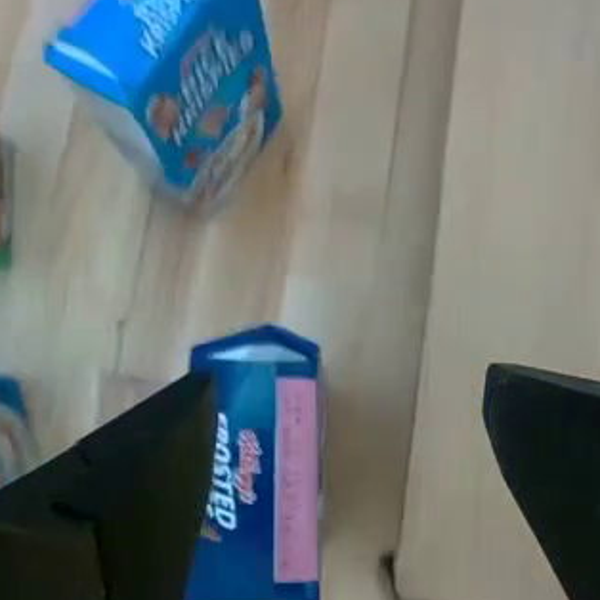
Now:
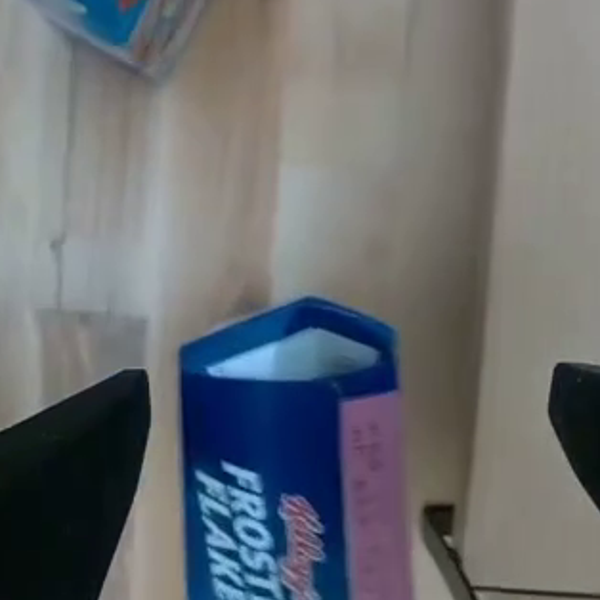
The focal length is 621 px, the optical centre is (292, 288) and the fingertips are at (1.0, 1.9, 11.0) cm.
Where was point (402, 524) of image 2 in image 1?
[312, 463]
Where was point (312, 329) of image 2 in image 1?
[270, 350]
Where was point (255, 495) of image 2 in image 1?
[224, 430]
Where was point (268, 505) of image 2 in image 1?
[231, 435]
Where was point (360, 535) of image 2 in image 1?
[284, 462]
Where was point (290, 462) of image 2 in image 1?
[247, 414]
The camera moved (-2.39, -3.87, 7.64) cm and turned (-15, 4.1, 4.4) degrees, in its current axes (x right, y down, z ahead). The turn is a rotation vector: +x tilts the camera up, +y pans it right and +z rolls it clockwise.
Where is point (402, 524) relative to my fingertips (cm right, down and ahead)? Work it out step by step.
In image 1: (312, 463)
Lens distortion: small
Without the rotation = (312, 463) rotated by (15, -4.1, -4.4) degrees = (274, 296)
Parallax in y = 296 - 524 = -228 px
Pixels from centre = 296 - 288 = 8 px
Depth = (focal length · move down - pixels from centre · move ahead) / parallax = (621 · (-3.87) - 8 · 7.64) / (-228) = (-2403.27 - 61.12) / (-228) = -2464.39 / (-228) = 10.8 cm
Right of the camera = (x - centre x) · depth / focal length = (402 - 292) · 10.8 / 621 = 1.9 cm
Down from the camera = (y - centre y) · depth / focal length = (524 - 288) · 10.8 / 621 = 4.1 cm
From the fingertips = (right, down, depth) - fingertips = (1.9, 4.1, 10.8) - (1.0, 1.9, 11.0) = (0.9, 2.2, -0.2) cm
Between the fingers? no
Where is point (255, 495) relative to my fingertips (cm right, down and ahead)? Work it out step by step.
In image 1: (224, 430)
Lens distortion: small
Without the rotation = (224, 430) rotated by (15, -4.1, -4.4) degrees = (186, 272)
Parallax in y = 272 - 495 = -223 px
Pixels from centre = 272 - 288 = -16 px
Depth = (focal length · move down - pixels from centre · move ahead) / parallax = (621 · (-3.87) - (-16) · 7.64) / (-223) = (-2403.27 - (-122.24)) / (-223) = -2281.03 / (-223) = 10.2 cm
Right of the camera = (x - centre x) · depth / focal length = (255 - 292) · 10.2 / 621 = -0.6 cm
Down from the camera = (y - centre y) · depth / focal length = (495 - 288) · 10.2 / 621 = 3.4 cm
From the fingertips = (right, down, depth) - fingertips = (-0.6, 3.4, 10.2) - (1.0, 1.9, 11.0) = (-1.6, 1.5, -0.8) cm
Between the fingers? maybe
